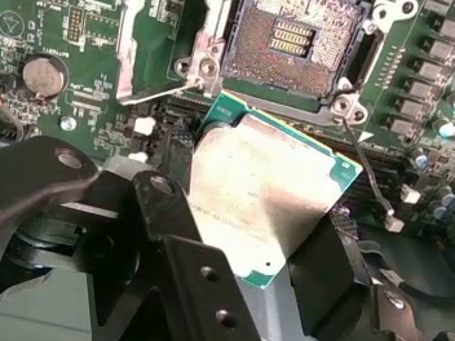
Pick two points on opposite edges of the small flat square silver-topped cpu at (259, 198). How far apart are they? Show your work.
Actual size ≈ 4.0 cm
Opposite edges: (191, 160), (312, 228)
Size in pixels = √((312 − 191)² + (228 − 160)²) = 139 px
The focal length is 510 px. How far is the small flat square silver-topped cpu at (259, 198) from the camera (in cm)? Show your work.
Distance = focal length × actual size / size in pixels = 510 × 4.0 / 139 = 14.7 cm
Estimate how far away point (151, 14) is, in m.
0.241
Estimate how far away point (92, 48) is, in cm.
25.0
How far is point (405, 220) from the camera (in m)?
0.301
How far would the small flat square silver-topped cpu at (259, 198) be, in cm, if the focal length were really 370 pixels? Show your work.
Distance = focal length × actual size / size in pixels = 370 × 4.0 / 139 = 10.6 cm
